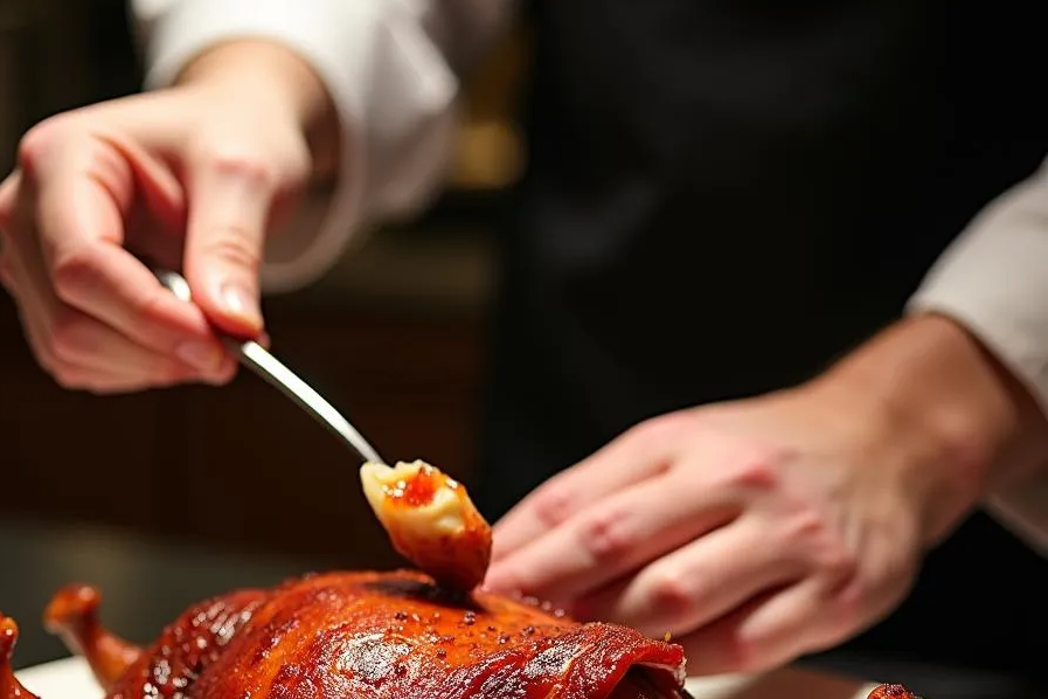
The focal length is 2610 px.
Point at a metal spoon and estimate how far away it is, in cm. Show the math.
Location: (282, 378)
Opposite edges: (154, 270), (382, 462)
Span in the image = √((382 - 154)² + (462 - 270)²) = 298 px
Real span ≈ 10.1 cm
Depth = focal length × real span / span in the image = 2610 × 10.1 / 298 = 88.5 cm
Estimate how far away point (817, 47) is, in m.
1.136
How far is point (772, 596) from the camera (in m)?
0.887
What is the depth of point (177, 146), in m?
0.984
